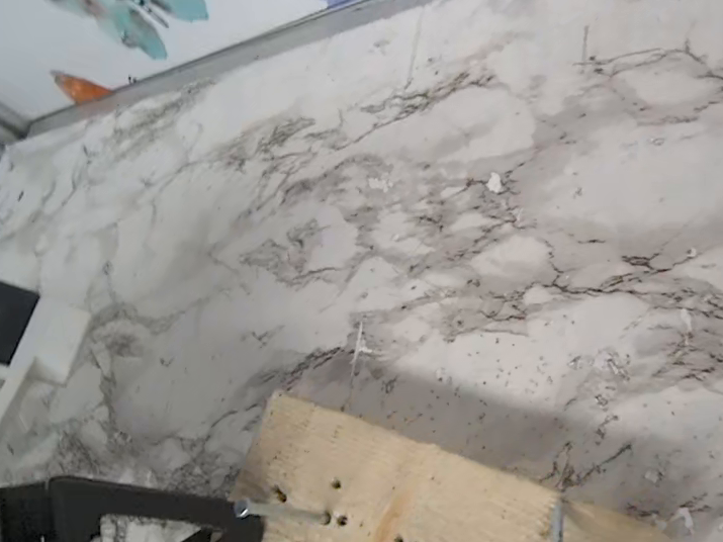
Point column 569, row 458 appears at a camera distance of 276mm.
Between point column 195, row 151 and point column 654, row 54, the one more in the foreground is point column 654, row 54.
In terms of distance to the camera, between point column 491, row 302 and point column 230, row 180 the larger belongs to point column 230, row 180.
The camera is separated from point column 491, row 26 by 419mm.
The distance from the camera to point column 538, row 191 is 345mm.
